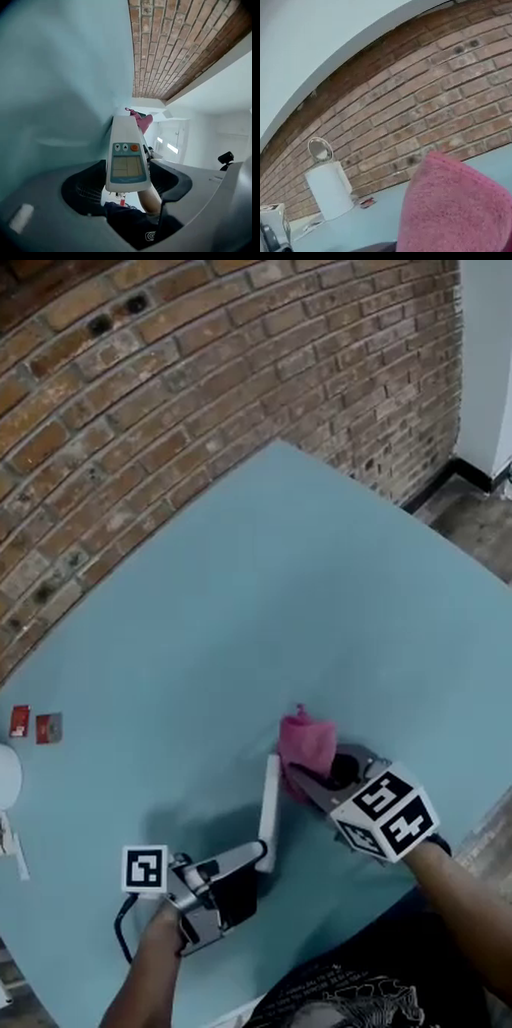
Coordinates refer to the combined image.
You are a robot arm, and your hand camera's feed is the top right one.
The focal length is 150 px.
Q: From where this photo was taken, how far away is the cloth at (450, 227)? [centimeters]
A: About 6.5 centimeters.
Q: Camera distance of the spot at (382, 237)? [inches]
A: About 9.1 inches.
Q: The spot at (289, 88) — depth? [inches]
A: About 33.0 inches.
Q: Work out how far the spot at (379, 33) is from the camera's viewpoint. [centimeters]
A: About 67.5 centimeters.
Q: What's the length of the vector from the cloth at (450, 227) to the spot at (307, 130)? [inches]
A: About 40.7 inches.
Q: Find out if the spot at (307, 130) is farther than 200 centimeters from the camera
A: No.
